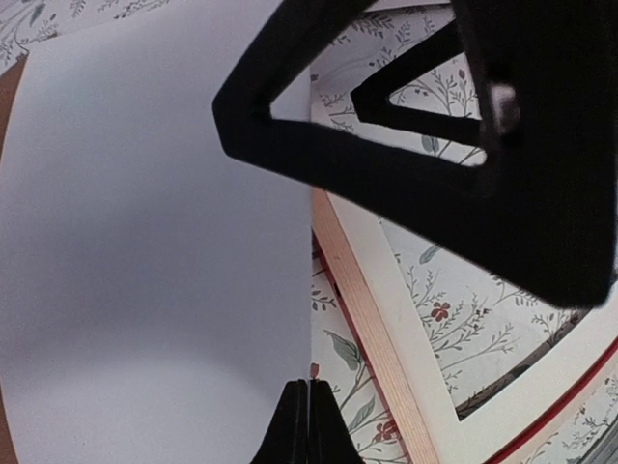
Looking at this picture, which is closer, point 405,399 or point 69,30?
point 405,399

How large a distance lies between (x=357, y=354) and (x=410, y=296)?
0.049m

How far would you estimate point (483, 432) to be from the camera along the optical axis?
0.182m

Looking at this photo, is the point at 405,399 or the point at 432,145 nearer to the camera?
the point at 405,399

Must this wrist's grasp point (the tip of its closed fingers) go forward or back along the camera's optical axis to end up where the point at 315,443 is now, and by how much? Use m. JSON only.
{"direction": "back", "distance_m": 0.031}

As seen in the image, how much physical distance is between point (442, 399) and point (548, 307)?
0.384ft

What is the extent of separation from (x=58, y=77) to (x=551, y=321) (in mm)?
444

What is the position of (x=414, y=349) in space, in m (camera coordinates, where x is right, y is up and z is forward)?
(0.069, -0.077, 0.192)

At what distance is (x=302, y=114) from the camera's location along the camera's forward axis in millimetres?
208

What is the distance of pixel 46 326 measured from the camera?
165mm

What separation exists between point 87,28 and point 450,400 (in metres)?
0.408

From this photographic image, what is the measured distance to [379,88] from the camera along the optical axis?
0.128 m

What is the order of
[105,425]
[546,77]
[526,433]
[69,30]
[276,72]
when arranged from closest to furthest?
1. [546,77]
2. [276,72]
3. [105,425]
4. [526,433]
5. [69,30]

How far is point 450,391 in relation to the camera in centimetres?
19.1

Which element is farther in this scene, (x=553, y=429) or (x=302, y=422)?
(x=553, y=429)

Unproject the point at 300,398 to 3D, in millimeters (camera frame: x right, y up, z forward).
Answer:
(-1, -46, 80)

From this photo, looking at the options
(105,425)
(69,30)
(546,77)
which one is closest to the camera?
(546,77)

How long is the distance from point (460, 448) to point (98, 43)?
41.5 cm

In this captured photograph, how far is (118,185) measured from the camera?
18.3 cm

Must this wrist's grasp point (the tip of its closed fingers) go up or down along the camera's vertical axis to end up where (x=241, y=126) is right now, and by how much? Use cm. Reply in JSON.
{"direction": "up", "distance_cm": 7.5}

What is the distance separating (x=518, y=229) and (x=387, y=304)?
0.169 m

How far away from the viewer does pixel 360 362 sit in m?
0.189

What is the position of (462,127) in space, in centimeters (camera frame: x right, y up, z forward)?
(6.3, 4.0, 11.8)

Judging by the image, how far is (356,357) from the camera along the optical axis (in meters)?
0.190

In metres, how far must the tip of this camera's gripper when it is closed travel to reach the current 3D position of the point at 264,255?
0.099

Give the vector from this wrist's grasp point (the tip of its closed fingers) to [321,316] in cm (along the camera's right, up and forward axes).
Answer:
(0.9, -0.1, 9.7)

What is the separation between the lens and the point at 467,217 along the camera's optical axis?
0.135ft
